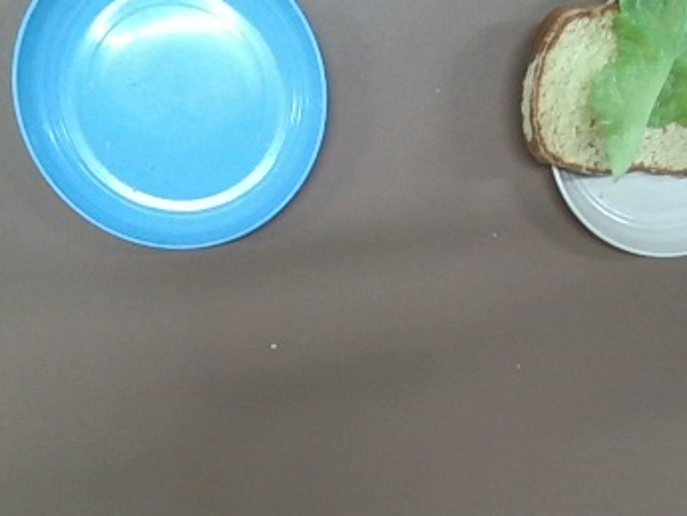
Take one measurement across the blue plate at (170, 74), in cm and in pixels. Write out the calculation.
True size ≈ 19.8 cm
Opposite edges: (14, 89), (325, 89)
Apparent size = 325 − 14 = 311 px
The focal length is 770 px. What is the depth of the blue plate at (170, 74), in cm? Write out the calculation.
Depth = focal length × true size / apparent size = 770 × 19.8 / 311 = 49.0 cm
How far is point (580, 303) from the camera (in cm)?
60.0
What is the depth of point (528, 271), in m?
0.587
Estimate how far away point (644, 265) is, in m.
0.596
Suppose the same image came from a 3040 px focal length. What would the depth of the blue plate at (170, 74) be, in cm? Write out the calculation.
Depth = focal length × true size / apparent size = 3040 × 19.8 / 311 = 193.5 cm
